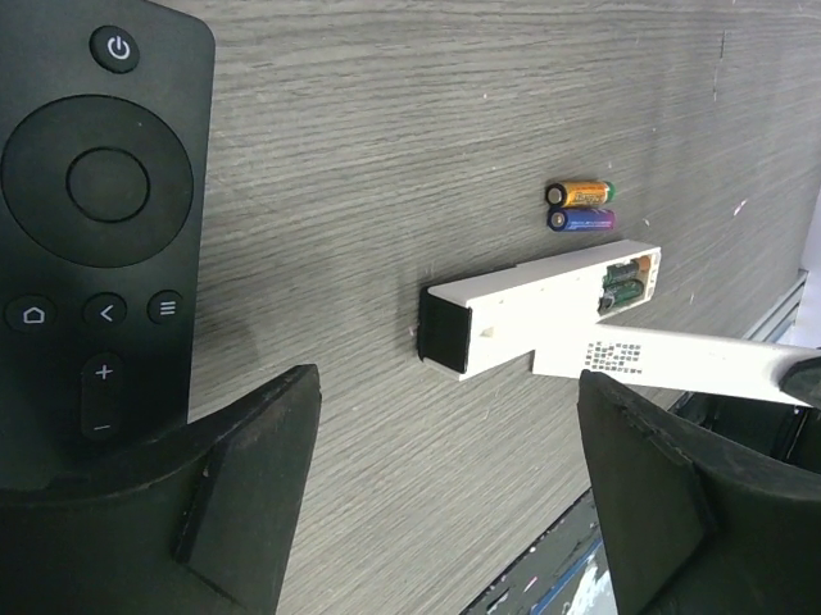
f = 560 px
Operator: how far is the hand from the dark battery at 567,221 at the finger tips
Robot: 4.5 in
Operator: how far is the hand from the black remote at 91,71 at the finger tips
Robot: 4.0 in
